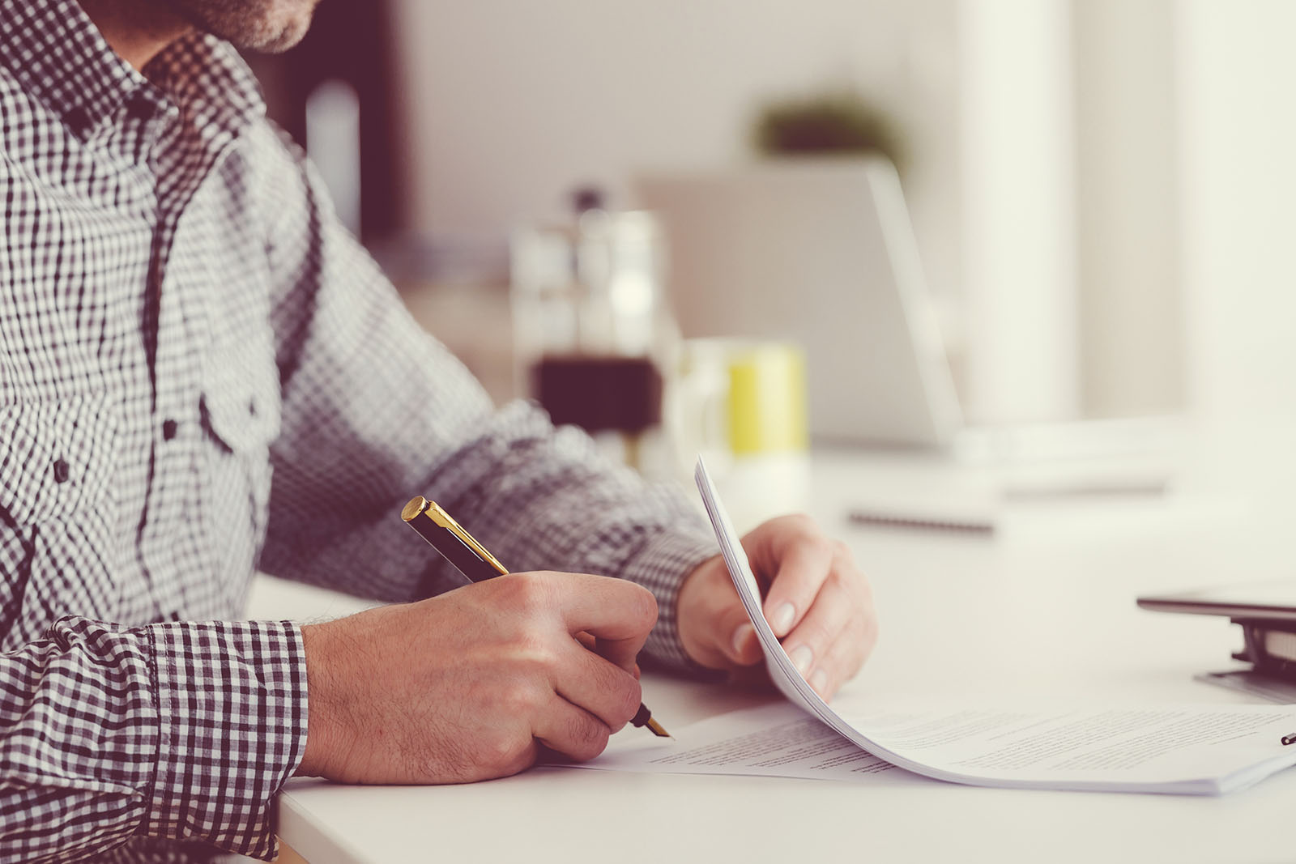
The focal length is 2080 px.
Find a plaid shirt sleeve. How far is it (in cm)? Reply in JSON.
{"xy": [432, 449], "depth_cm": 106.4}
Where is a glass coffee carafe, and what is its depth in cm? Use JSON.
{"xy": [593, 324], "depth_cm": 147.5}
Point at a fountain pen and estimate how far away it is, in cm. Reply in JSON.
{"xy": [479, 565], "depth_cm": 74.4}
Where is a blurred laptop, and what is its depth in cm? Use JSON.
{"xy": [849, 310], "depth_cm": 142.1}
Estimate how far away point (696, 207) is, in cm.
154.4
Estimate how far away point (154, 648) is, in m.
0.724
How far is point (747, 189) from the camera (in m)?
1.495
